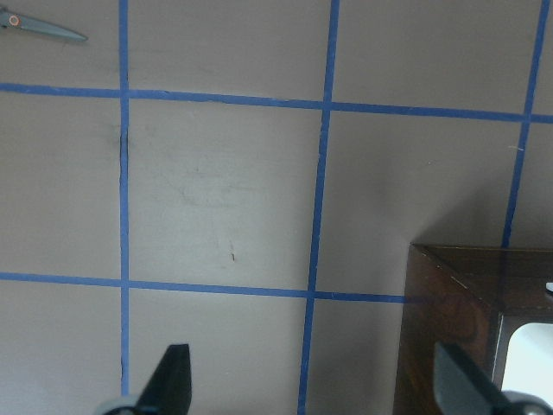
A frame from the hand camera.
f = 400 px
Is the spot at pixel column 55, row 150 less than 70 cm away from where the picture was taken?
yes

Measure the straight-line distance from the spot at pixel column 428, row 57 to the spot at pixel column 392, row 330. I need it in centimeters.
34.4 cm

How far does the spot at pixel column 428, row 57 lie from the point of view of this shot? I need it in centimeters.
46.7 cm

